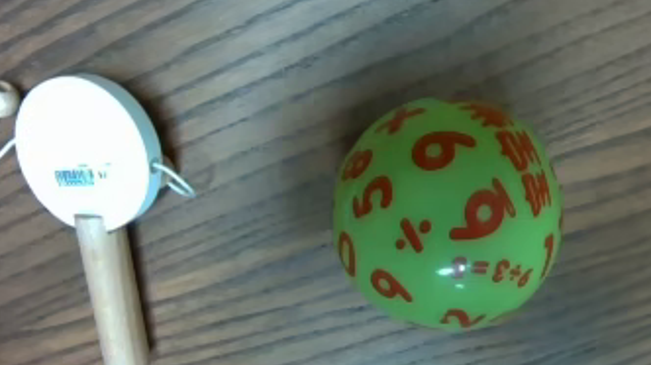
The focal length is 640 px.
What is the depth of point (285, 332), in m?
0.23
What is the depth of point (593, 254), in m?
0.22
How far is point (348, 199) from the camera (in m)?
0.17
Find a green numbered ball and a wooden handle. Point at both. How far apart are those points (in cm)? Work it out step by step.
Green numbered ball: at (450, 189), depth ~ 15.3 cm
Wooden handle: at (104, 246), depth ~ 20.6 cm
Offset in the image plane ~ 11.0 cm
Depth offset = 20.6 - 15.3 = 5.3 cm
Straight-line distance = sqrt(offset in the image plane**2 + depth offset**2) = sqrt(11.0**2 + 5.3**2) = 12.2 cm
